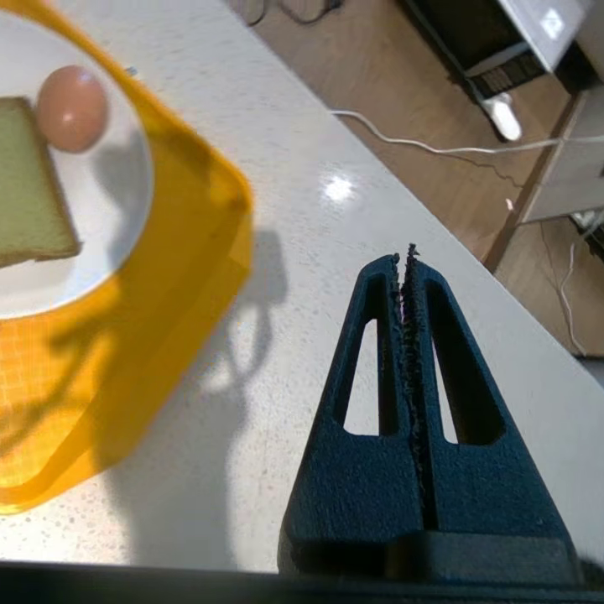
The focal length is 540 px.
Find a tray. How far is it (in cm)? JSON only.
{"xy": [3, 405], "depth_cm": 36.5}
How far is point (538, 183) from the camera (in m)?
1.91
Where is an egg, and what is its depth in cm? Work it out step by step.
Location: (70, 106)
Edge pixels: (72, 65), (72, 152)
Size in pixels = 152 - 65 = 87 px
Actual size ~ 5.5 cm
Depth = focal length * actual size / size in pixels = 540 * 5.5 / 87 = 34.1 cm
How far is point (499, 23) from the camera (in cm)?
151.1
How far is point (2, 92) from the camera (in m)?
0.35
